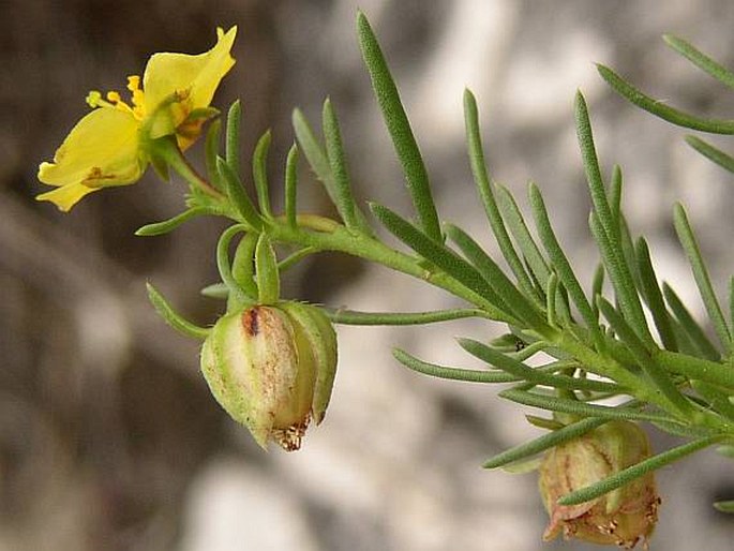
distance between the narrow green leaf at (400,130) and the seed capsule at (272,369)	1.3 cm.
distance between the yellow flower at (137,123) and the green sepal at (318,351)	1.4 cm.
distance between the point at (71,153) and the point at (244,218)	0.9 cm.
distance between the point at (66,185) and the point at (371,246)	1.5 cm.
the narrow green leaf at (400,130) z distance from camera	7.7 cm.
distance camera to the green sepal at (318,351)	7.8 cm.
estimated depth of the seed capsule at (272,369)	7.7 cm.
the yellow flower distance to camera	8.0 cm.
